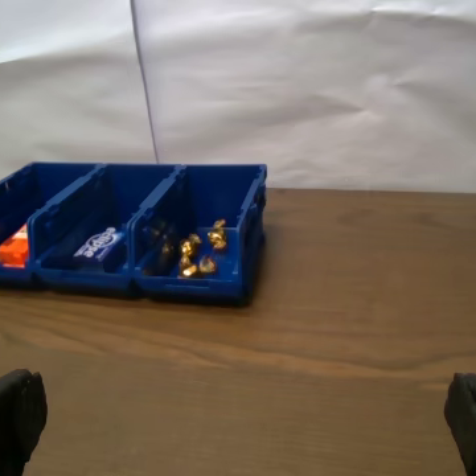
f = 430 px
[request] fingertips to the tray at pixel (101, 185) under 100 cm?
A) No B) Yes
[reply] B)
